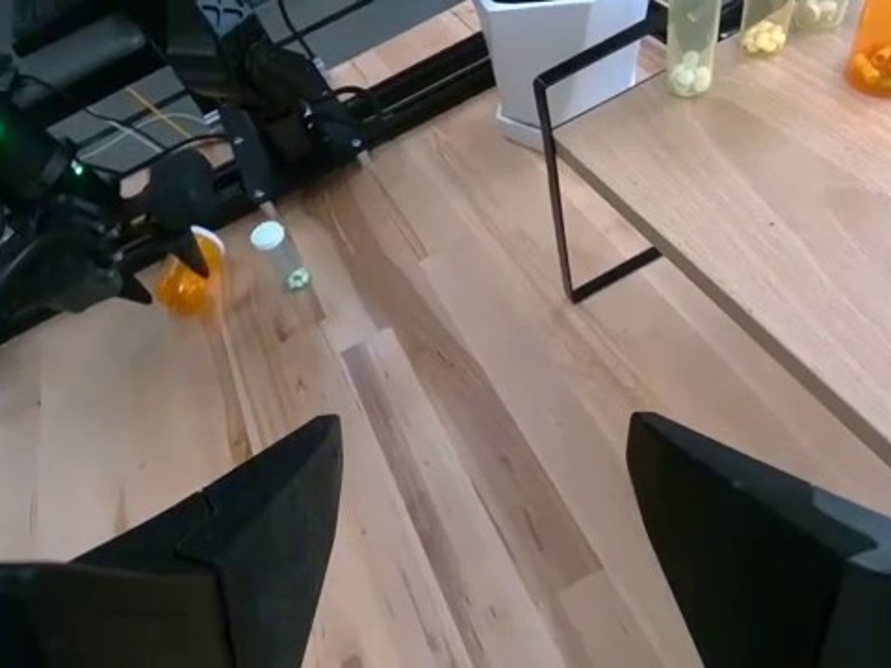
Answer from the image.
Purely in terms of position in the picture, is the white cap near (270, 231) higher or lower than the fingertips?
higher
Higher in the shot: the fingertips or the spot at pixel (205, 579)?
the fingertips
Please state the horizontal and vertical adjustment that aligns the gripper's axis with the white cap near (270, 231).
left: 144 millimeters / down: 36 millimeters
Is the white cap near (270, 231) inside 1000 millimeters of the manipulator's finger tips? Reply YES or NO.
YES
